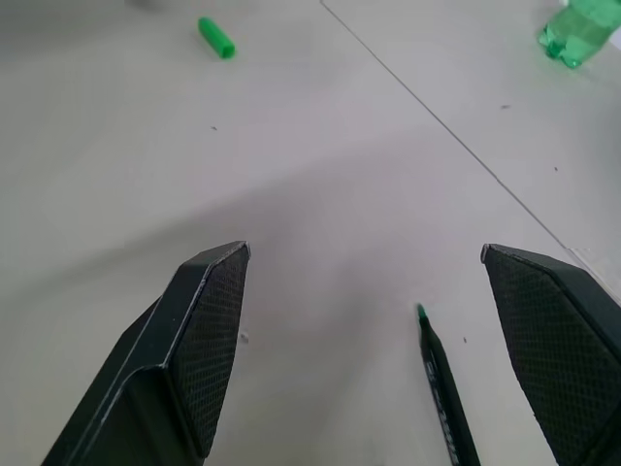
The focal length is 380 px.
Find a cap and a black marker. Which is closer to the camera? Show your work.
Cap: pixel (217, 38), depth ≈ 23.0 cm
Black marker: pixel (442, 388), depth ≈ 16.6 cm
Depths: 16.6 < 23.0
Closer: black marker
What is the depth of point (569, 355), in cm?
6.5
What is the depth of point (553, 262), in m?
0.077
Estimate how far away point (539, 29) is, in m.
0.379
